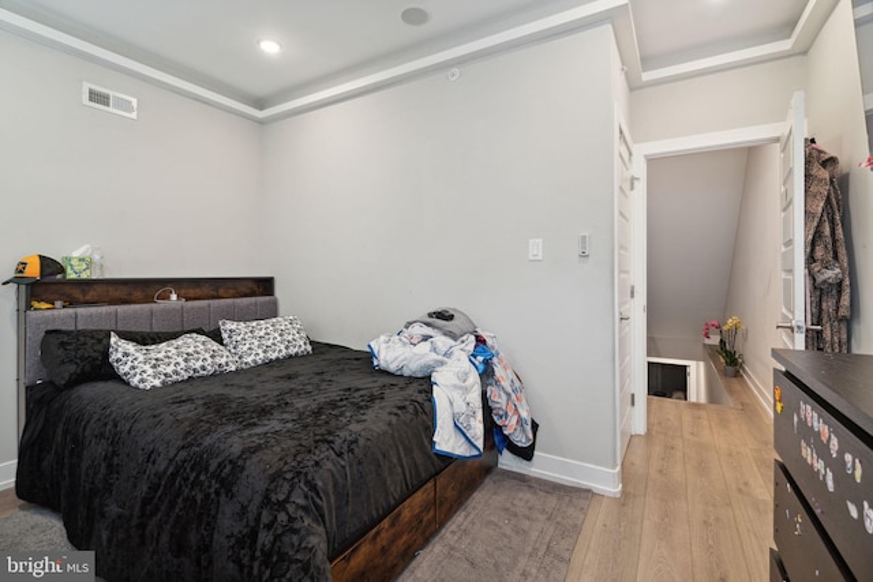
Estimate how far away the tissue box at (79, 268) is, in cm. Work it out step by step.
Edges: (62, 263), (92, 263)
True span ≈ 17.7 cm
Span in the image = 92 - 62 = 30 px
Focal length ≈ 400 px
Depth = focal length × true span / span in the image = 400 × 17.7 / 30 = 236.0 cm
